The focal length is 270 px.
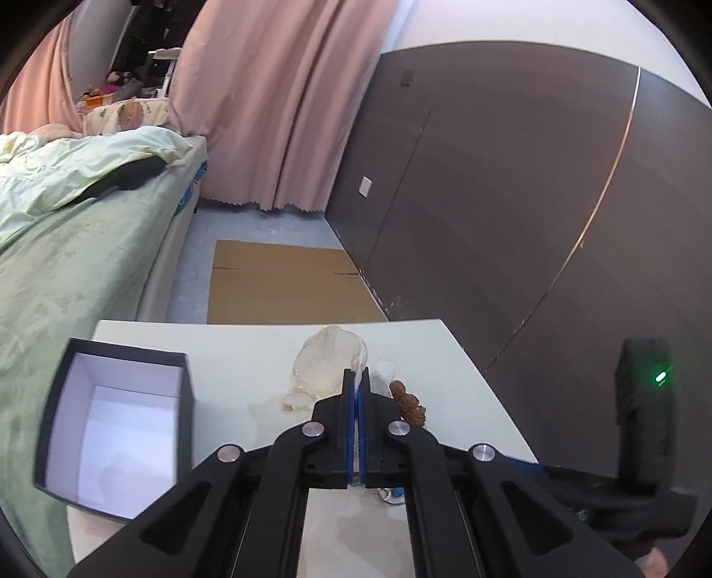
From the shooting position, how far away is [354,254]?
141.0 centimetres

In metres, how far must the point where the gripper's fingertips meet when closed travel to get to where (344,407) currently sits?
0.04

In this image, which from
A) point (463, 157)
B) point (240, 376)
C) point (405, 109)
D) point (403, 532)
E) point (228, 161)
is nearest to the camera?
point (403, 532)

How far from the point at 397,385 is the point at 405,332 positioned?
116 mm

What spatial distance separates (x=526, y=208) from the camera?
1.897 feet

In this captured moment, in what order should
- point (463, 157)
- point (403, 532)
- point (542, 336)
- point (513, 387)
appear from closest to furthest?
point (403, 532) < point (542, 336) < point (513, 387) < point (463, 157)

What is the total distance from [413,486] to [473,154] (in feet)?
3.00

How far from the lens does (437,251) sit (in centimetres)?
88.9

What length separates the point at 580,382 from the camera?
0.45 meters

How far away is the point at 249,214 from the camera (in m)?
1.52

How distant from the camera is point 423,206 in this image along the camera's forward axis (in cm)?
94.0

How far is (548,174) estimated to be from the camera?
1.660 ft

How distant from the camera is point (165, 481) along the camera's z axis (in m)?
0.13

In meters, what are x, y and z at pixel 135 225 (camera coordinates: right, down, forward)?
(-0.403, -0.146, 0.362)

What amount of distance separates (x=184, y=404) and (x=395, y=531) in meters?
0.18

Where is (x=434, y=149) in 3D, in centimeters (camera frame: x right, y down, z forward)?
(29.1, -57.6, 86.7)

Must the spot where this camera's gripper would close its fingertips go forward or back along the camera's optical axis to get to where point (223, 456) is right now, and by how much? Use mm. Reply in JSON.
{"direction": "back", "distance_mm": 68}

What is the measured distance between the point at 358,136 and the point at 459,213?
0.96m

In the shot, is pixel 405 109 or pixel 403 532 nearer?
pixel 403 532

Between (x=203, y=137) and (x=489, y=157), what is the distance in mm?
1333

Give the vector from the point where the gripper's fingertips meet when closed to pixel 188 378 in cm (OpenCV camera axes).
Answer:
(-12.0, 1.8, 3.5)

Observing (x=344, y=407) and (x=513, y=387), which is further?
(x=513, y=387)

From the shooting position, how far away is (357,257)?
1377 mm

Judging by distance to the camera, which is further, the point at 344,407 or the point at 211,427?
the point at 211,427

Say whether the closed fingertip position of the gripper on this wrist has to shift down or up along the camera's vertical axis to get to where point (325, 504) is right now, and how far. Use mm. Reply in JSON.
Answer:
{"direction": "down", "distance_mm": 113}

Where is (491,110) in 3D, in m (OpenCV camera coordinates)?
(0.428, -0.614, 0.623)

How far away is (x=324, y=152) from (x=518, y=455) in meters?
1.61
